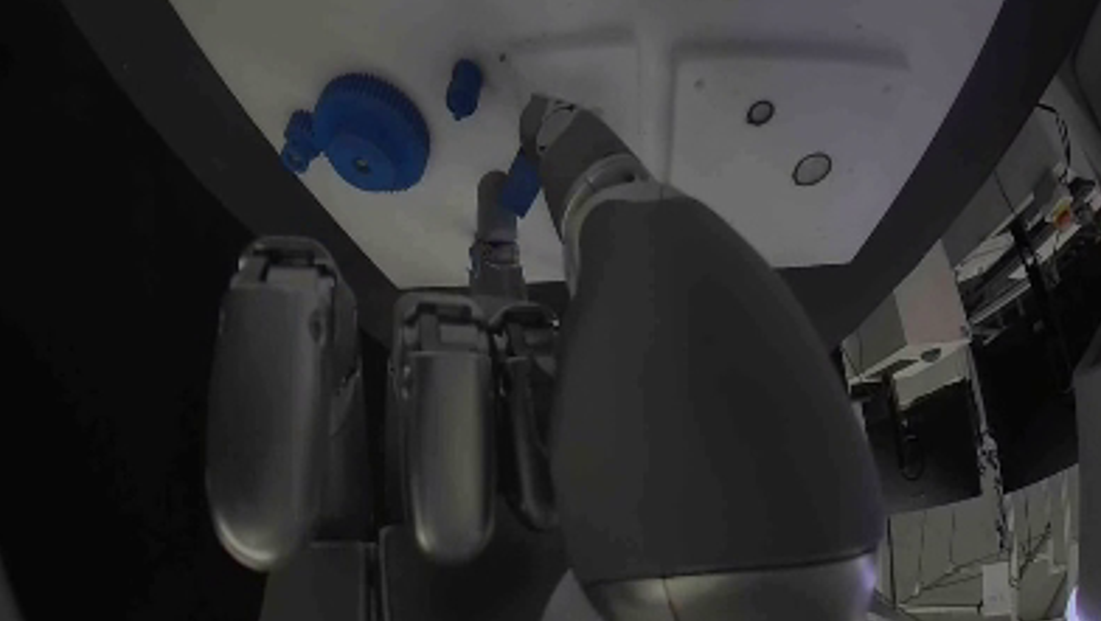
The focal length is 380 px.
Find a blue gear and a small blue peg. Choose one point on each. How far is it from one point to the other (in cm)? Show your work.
Blue gear: at (358, 130), depth: about 15.5 cm
Small blue peg: at (467, 85), depth: about 14.6 cm
Offset in the image plane: about 5.8 cm
Depth offset = 15.5 - 14.6 = 0.9 cm
Straight-line distance = sqrt(offset in the image plane^2 + depth offset^2) = sqrt(5.8^2 + 0.9^2) = 5.9 cm
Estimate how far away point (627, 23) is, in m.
0.135
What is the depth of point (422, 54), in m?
0.146
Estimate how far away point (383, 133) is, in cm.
16.1
